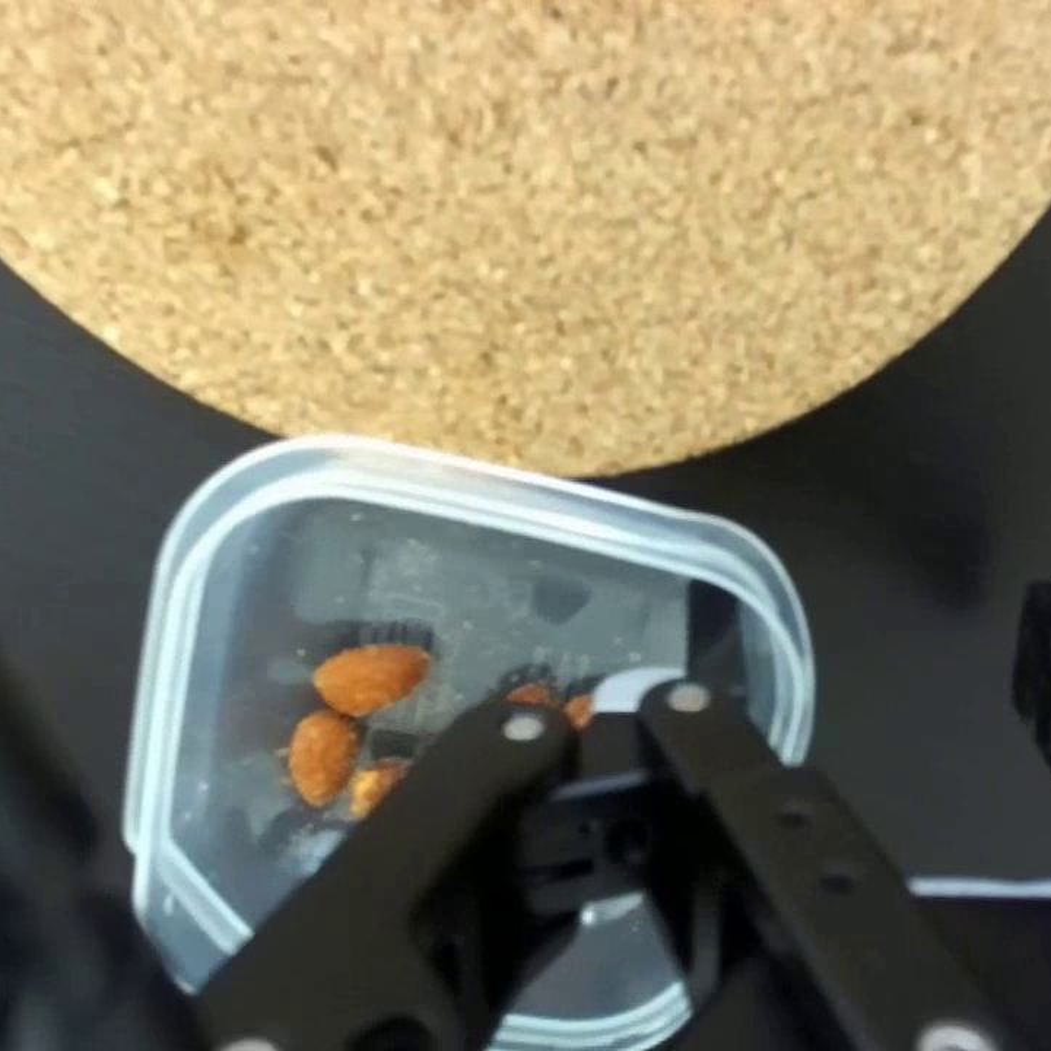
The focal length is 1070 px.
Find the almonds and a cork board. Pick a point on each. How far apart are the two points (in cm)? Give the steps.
Almonds: pixel (370, 678), depth ≈ 17.7 cm
Cork board: pixel (501, 234), depth ≈ 15.5 cm
Difference across the image ≈ 7.2 cm
Depth difference = 17.7 − 15.5 = 2.2 cm
Total distance = √(difference across the image² + depth difference²) = √(7.2² + 2.2²) = 7.5 cm
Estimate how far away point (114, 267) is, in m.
0.153
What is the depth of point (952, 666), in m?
0.187
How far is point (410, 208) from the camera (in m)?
0.153
